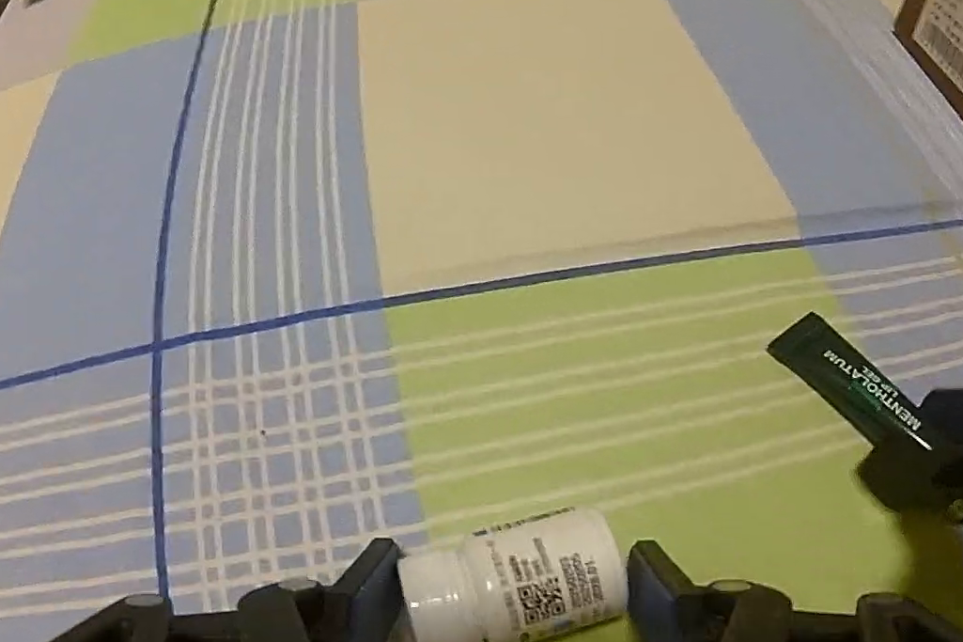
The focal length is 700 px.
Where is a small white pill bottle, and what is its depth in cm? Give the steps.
Location: (532, 580)
Edge pixels: (409, 613), (621, 554)
Size in pixels = sqrt((621 - 409)^2 + (613 - 554)^2) = 220 px
Physical size ≈ 4.4 cm
Distance from the camera = focal length * physical size / size in pixels = 700 * 4.4 / 220 = 14.0 cm
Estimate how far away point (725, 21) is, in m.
0.287
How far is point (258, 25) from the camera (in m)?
0.267
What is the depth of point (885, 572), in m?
0.171
